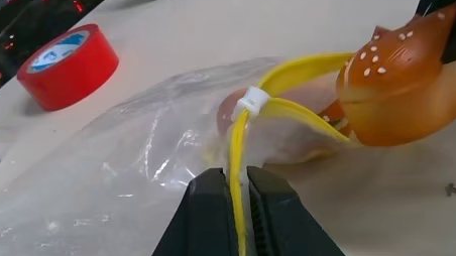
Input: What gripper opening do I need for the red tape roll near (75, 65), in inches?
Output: That'd be about 4.0 inches.
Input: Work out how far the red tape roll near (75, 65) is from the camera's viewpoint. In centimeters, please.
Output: Its depth is about 40.9 centimeters.
